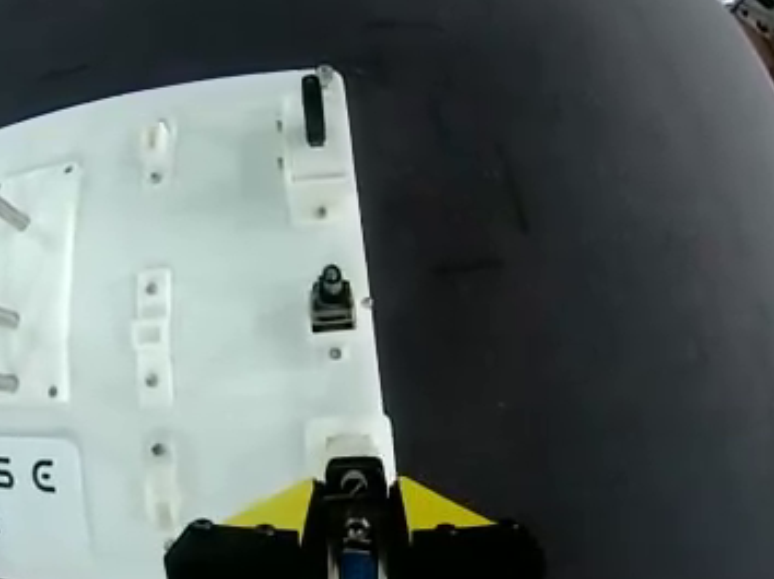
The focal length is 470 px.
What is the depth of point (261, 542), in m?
0.08
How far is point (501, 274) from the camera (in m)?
0.21
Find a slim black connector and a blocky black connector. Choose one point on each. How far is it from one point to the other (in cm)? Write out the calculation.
Slim black connector: pixel (315, 112), depth ≈ 16.7 cm
Blocky black connector: pixel (333, 296), depth ≈ 17.2 cm
Difference across the image ≈ 7.2 cm
Depth difference = 17.2 - 16.7 = 0.5 cm
Distance = sqrt(difference across the image^2 + depth difference^2) = sqrt(7.2^2 + 0.5^2) = 7.2 cm
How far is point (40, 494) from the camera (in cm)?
15.9
